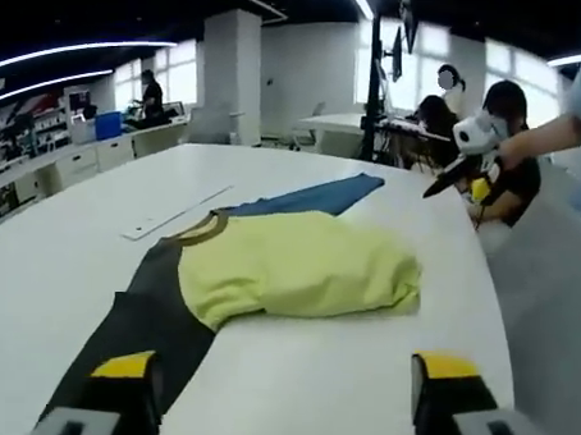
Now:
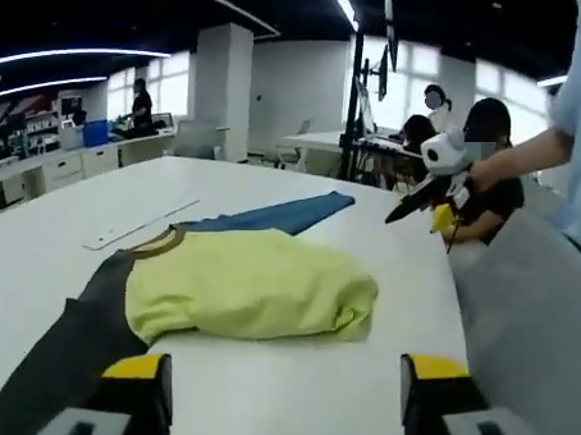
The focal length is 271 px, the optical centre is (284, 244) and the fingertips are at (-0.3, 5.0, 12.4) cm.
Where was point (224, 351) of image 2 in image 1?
[291, 330]
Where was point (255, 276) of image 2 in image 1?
[313, 257]
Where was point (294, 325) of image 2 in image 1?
[359, 301]
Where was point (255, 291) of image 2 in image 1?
[315, 270]
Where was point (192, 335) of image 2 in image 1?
[259, 318]
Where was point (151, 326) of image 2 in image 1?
[216, 312]
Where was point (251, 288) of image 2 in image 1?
[310, 268]
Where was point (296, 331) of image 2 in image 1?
[359, 306]
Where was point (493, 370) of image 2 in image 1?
[525, 343]
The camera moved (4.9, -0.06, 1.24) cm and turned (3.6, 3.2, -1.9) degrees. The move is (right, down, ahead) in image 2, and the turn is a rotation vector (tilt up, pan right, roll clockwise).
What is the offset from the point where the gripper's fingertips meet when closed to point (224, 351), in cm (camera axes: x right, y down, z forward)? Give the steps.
Match in image 1: (291, 330)
Lens distortion: too large to triangulate
Estimated depth ≈ 24.7 cm
Right of the camera ≈ -5.9 cm
Down from the camera ≈ 10.5 cm
Offset = (right, down, depth) - fingertips = (-5.9, 10.5, 24.7) - (-0.3, 5.0, 12.4) = (-5.6, 5.5, 12.3) cm
Between the fingers? no
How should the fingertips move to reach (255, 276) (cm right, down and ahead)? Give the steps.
Match in image 1: (313, 257)
Lens distortion: small
Corrected for the turn = (313, 257) rotated by (-3.6, -3.2, 1.9) degrees = (297, 275)
Shift in x = 297 - 255 = 42 px
Pixels from centre = 297 - 284 = 13 px
Depth = (focal length · move right - pixels from centre · move ahead) / shift = (271 · 4.9 - 13 · 1.24) / 42 = (1327.9 - 16.12) / 42 = 1311.78 / 42 = 31.2 cm
Right of the camera = (x - centre x) · depth / focal length = (255 - 284) · 31.2 / 271 = -3.3 cm
Down from the camera = (y - centre y) · depth / focal length = (276 - 244) · 31.2 / 271 = 3.7 cm
Offset = (right, down, depth) - fingertips = (-3.3, 3.7, 31.2) - (-0.3, 5.0, 12.4) = (-3.0, -1.3, 18.8) cm
Between the fingers? no
